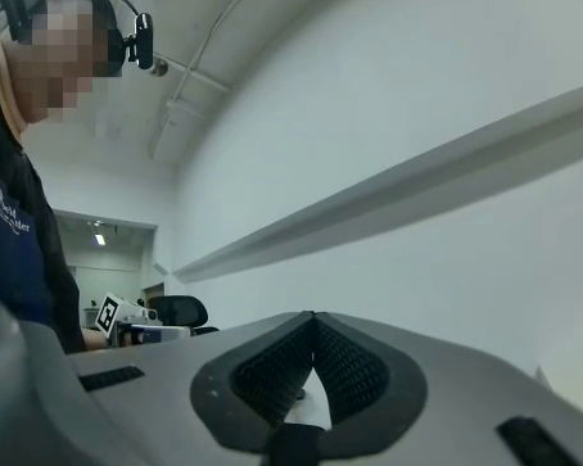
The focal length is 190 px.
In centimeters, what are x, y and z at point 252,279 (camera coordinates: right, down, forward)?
(-25.1, 29.5, 123.3)

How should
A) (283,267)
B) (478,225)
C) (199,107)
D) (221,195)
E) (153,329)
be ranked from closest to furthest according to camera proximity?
1. (153,329)
2. (478,225)
3. (283,267)
4. (221,195)
5. (199,107)

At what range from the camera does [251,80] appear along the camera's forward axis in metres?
1.316

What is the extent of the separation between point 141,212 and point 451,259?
3.066 m

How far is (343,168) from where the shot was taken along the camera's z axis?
25.31 inches

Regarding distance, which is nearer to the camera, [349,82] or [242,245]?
[349,82]

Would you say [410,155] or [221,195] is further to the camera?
[221,195]

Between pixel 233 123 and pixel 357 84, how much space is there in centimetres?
110.3

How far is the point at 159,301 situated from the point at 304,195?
80.0cm

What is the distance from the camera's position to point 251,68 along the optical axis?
1.377 m

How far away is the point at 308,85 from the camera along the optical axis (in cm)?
82.3

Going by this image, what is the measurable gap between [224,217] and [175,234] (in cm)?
144.8

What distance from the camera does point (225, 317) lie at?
4.846 ft

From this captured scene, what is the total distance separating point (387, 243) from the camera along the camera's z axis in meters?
0.656

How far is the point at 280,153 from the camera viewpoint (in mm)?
911

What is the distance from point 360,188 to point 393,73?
451mm

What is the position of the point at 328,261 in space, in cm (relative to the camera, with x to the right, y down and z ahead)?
(15.8, 12.4, 83.4)

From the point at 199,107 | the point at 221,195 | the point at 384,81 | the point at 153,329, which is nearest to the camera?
the point at 153,329

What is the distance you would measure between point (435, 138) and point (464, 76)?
24.6cm

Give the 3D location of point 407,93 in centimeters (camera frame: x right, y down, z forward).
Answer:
(37.5, -45.9, 48.2)

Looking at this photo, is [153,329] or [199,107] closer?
[153,329]

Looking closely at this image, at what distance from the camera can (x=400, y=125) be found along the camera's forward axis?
501 mm

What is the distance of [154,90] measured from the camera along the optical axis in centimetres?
164.7
